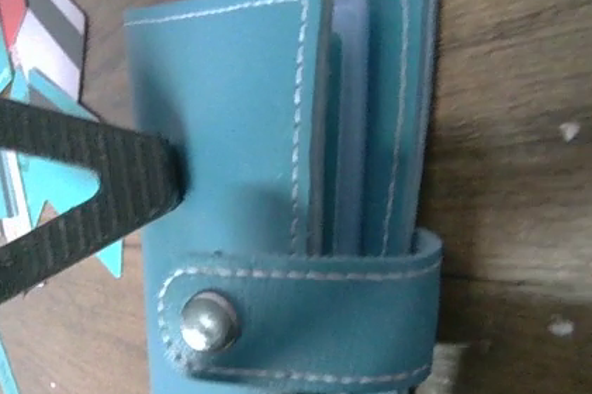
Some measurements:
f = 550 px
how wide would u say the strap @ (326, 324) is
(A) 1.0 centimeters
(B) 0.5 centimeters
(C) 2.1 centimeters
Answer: C
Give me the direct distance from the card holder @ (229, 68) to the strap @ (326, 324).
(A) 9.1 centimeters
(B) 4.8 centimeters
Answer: B
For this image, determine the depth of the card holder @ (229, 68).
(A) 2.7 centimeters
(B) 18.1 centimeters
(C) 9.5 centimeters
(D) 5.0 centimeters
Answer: C
